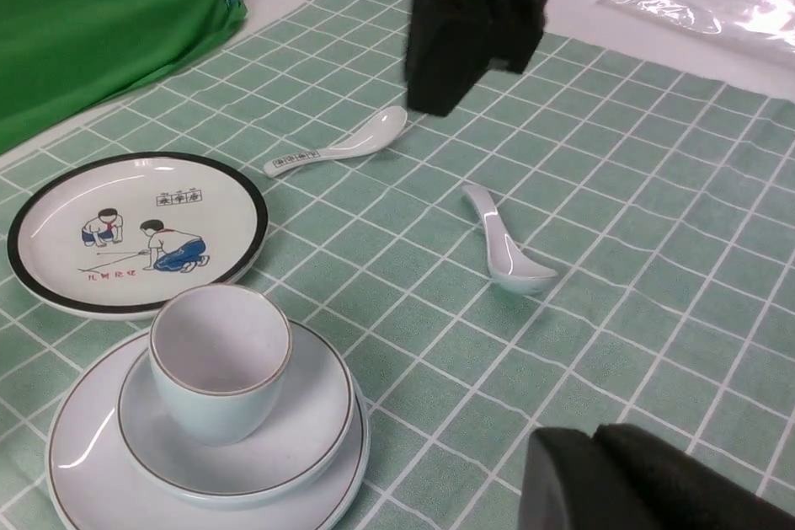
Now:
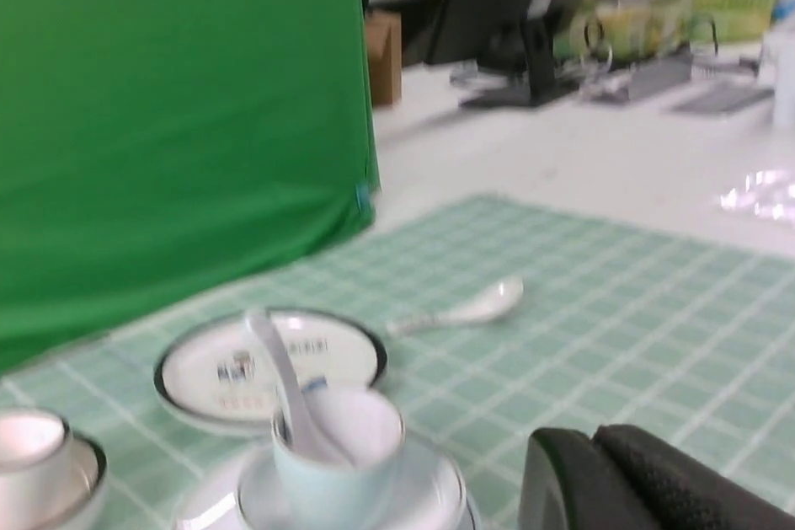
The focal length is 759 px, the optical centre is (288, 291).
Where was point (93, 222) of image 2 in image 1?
out of view
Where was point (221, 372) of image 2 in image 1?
[86, 236]
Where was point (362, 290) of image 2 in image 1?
[236, 118]
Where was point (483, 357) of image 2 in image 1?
[366, 203]
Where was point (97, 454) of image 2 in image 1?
out of view
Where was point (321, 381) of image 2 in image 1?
[198, 244]
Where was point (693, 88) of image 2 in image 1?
out of view
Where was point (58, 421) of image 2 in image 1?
out of view
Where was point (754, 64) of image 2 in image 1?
out of view
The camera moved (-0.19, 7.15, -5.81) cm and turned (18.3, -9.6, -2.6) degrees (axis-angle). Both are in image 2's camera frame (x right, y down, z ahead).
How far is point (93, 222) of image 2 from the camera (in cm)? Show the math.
Match in image 1: out of view, so can't triangulate
Estimated depth: about 70.7 cm
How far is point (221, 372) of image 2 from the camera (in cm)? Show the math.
Match in image 1: (86, 236)
Lens distortion: small
Without the rotation = (86, 236) rotated by (-18.3, 9.6, 2.6) degrees = (212, 475)
Disparity in y = 475 - 372 = 103 px
Pixels from centre = 475 - 291 = 184 px
Depth = (focal length * move down - pixels from centre * move ahead) / disparity = (759 * 7.15 - 184 * (-5.81)) / 103 = (5426.85 - (-1069.04)) / 103 = 6495.89 / 103 = 63.1 cm
